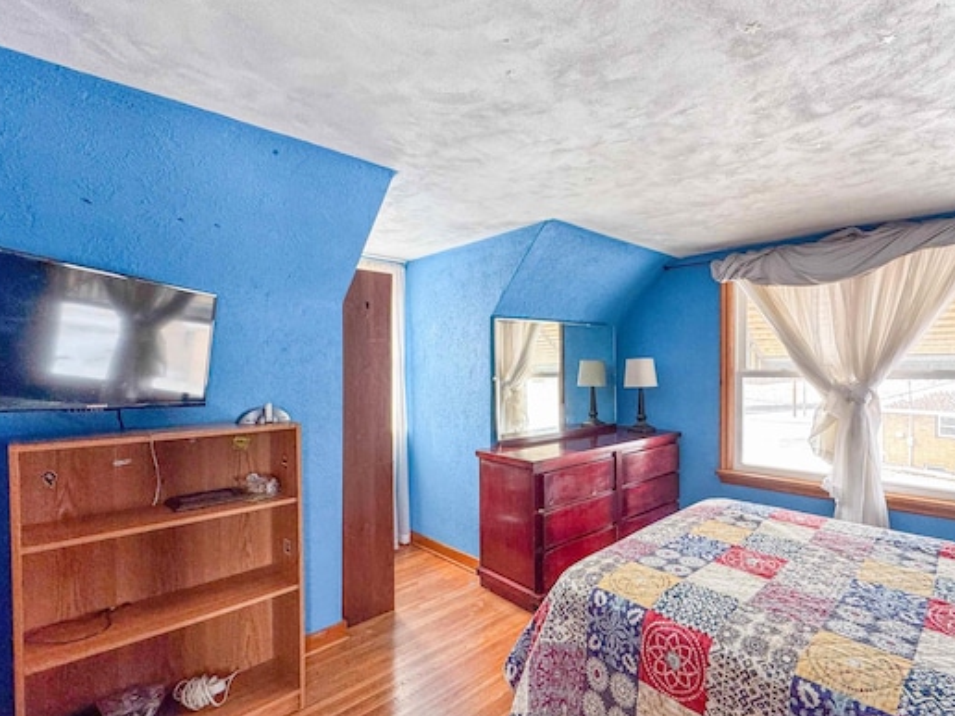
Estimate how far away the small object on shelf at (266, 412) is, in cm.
206.1
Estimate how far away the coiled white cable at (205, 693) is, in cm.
190.2
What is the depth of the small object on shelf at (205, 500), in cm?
186.4
